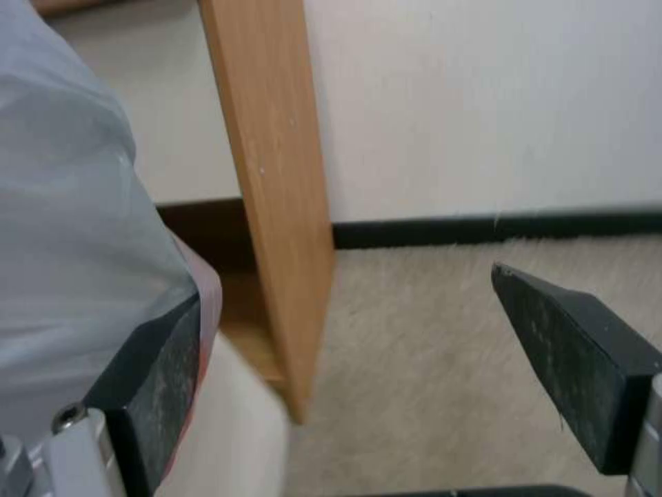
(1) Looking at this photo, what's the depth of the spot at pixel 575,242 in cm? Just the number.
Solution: 71.6
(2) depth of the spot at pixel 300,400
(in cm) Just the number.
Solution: 50.8
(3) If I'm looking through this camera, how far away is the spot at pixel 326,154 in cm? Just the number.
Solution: 73.7
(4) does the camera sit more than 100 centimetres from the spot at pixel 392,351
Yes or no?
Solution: no
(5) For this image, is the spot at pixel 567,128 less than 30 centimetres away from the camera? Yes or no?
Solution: no
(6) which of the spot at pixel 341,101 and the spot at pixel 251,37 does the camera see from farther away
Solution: spot at pixel 341,101
